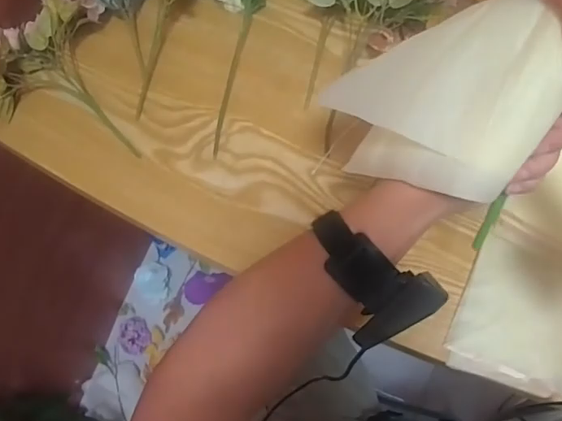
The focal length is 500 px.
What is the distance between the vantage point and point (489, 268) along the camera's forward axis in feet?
1.481

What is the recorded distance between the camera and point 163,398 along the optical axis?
1.016ft

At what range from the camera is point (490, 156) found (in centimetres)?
28.5

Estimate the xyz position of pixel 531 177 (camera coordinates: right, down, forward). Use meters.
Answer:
(0.169, -0.022, 0.310)

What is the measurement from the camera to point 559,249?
43.5 centimetres

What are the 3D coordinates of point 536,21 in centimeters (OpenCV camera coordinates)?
(15.6, -12.1, 27.0)

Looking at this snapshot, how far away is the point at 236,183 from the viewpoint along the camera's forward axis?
51.9cm

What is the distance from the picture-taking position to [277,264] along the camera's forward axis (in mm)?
339

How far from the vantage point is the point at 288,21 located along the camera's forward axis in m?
0.591

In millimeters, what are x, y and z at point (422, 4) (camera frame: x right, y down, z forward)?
(160, -248, 547)

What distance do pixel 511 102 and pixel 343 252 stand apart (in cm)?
14.4

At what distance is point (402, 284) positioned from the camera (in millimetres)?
336

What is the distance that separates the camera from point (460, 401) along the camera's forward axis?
102.8cm

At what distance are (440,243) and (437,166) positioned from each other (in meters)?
0.199
